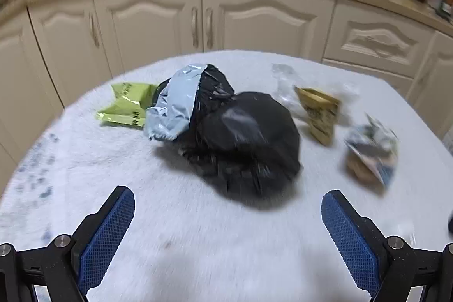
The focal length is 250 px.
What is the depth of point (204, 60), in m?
0.348
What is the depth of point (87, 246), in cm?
6.6
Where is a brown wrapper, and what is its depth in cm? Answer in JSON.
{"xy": [319, 109], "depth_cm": 22.0}
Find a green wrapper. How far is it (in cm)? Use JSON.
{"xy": [126, 109], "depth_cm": 24.6}
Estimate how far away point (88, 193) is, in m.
0.183
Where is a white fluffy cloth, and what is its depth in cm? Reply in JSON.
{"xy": [187, 272], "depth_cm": 14.3}
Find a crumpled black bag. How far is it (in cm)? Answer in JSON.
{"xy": [245, 143], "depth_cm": 16.3}
